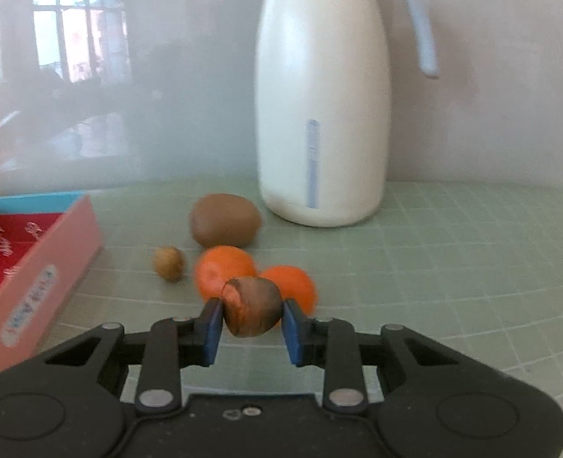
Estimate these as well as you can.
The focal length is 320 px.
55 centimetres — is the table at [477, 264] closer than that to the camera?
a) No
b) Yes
b)
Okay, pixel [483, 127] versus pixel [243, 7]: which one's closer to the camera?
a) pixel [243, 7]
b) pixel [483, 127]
a)
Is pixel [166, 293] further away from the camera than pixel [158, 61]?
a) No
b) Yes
a)
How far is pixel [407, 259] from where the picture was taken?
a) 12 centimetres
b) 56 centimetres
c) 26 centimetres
c)
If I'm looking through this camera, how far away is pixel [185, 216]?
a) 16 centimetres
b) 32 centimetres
b)
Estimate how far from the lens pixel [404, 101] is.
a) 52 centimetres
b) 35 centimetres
b)
